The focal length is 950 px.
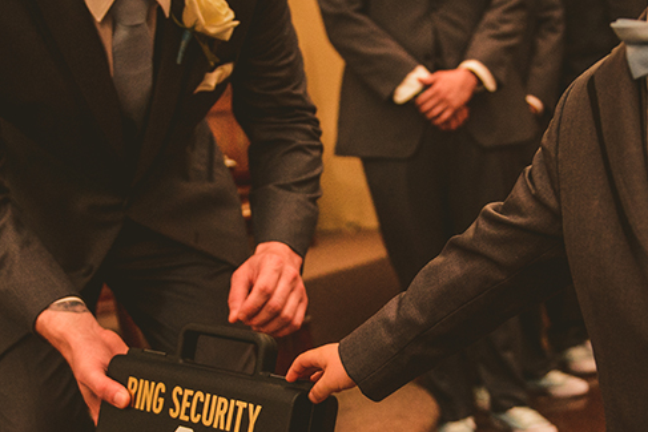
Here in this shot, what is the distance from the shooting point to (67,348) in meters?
1.51

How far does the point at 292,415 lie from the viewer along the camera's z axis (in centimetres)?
122

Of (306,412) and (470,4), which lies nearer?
(306,412)

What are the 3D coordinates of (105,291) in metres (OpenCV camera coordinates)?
(-1.01, 0.36, 4.41)

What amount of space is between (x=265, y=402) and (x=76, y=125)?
702 mm

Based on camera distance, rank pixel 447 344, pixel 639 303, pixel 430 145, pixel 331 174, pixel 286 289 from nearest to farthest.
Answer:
1. pixel 639 303
2. pixel 447 344
3. pixel 286 289
4. pixel 430 145
5. pixel 331 174

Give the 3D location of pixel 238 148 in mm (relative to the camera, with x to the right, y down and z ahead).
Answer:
(-466, -367, 5301)

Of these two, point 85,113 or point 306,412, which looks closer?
point 306,412

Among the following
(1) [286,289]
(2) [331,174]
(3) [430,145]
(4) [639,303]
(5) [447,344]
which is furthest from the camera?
(2) [331,174]

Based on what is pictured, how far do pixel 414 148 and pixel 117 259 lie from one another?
1.36 meters

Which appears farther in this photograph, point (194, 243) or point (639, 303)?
point (194, 243)

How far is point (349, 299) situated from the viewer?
3853 mm

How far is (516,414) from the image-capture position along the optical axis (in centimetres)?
296

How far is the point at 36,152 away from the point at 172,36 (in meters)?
0.33

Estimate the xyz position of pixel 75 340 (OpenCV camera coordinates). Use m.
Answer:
(-0.39, 0.20, 1.48)

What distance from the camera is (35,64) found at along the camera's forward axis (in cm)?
165

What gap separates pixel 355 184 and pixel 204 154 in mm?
3627

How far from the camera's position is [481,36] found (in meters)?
3.04

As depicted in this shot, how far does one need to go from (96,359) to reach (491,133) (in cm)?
183

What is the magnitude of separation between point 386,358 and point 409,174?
186 centimetres

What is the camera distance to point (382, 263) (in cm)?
425

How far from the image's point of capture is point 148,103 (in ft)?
5.64

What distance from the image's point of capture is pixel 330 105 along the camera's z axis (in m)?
5.72
